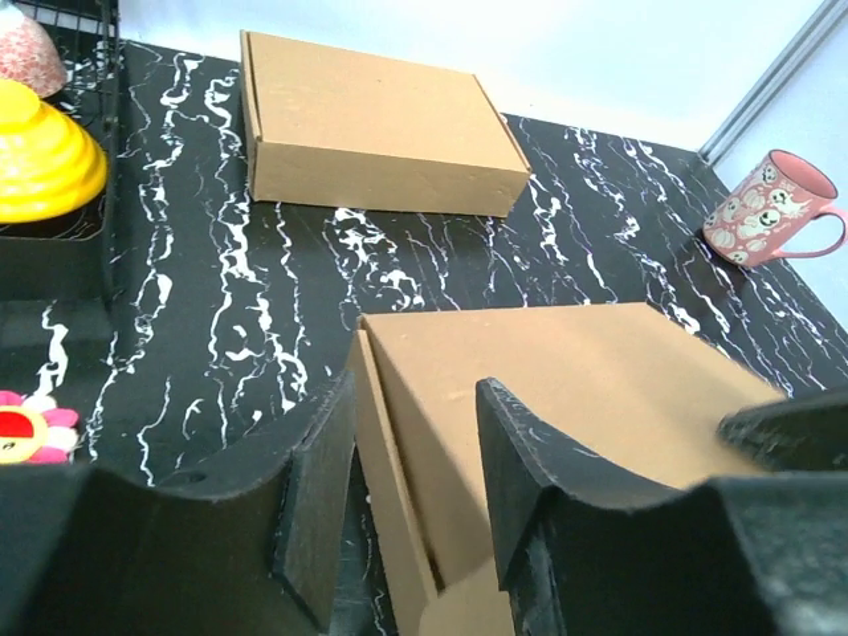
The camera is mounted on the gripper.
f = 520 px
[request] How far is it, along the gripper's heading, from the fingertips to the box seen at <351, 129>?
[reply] about 0.342 metres
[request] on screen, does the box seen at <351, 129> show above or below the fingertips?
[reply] above
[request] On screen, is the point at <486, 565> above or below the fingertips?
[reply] below
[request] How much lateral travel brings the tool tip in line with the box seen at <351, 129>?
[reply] 0.066 metres left
